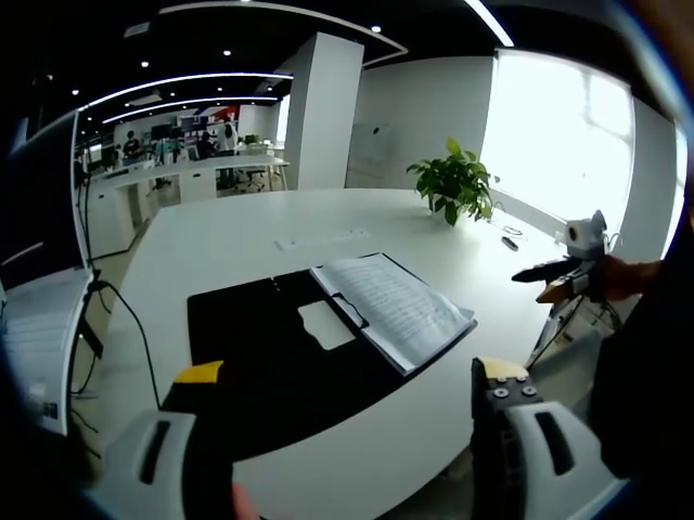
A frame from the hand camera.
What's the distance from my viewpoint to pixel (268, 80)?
474.4 centimetres
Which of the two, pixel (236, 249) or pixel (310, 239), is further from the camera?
pixel (310, 239)
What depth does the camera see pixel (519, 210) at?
182.4 centimetres
